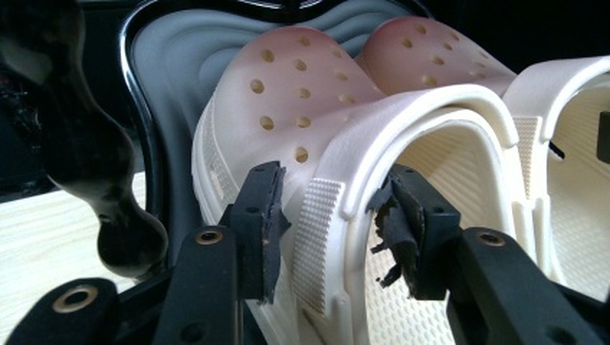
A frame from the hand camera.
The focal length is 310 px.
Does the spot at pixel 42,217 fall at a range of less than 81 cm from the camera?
yes
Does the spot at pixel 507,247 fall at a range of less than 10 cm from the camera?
yes
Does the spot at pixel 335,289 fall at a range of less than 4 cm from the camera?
no
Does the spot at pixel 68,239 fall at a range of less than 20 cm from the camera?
no
